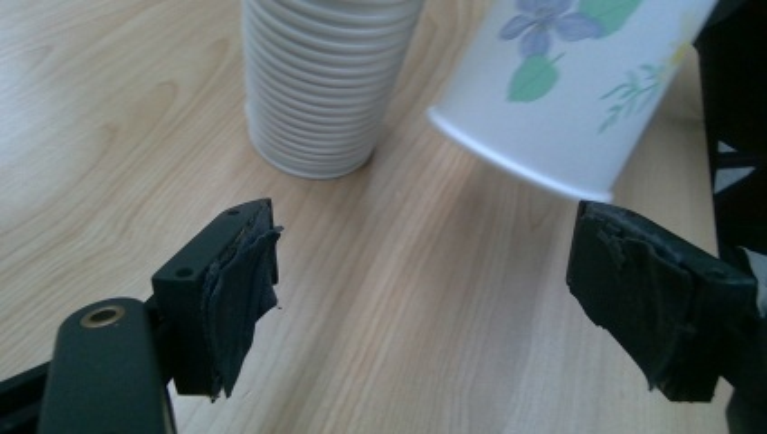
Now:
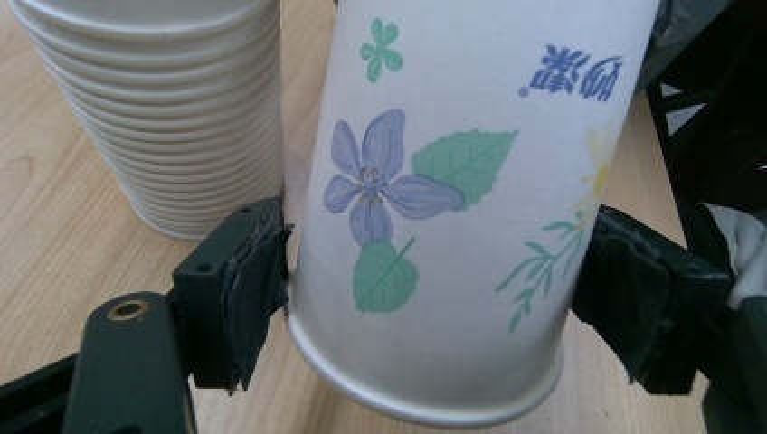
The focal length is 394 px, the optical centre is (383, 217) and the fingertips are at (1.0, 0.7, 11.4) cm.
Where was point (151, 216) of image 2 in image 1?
[267, 146]
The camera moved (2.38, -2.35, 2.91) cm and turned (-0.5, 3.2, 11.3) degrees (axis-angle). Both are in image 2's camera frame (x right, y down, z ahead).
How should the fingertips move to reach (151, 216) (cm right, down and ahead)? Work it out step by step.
Match in image 1: (267, 146)
Lens distortion: small
With the camera's turn undone = (267, 146) rotated by (0.5, -3.2, -11.3) degrees = (230, 168)
Disparity in x = 230 - 151 = 79 px
Pixels from centre = 230 - 383 = -153 px
Depth = (focal length × move right - pixels from centre × move ahead) / disparity = (394 × 2.38 - (-153) × 2.91) / 79 = (937.72 - (-445.23)) / 79 = 1382.95 / 79 = 17.5 cm
Right of the camera = (x - centre x) × depth / focal length = (151 - 383) × 17.5 / 394 = -10.3 cm
Down from the camera = (y - centre y) × depth / focal length = (216 - 217) × 17.5 / 394 = 0.0 cm
From the fingertips = (right, down, depth) - fingertips = (-10.3, 0.0, 17.5) - (1.0, 0.7, 11.4) = (-11.3, -0.7, 6.1) cm
Between the fingers? no
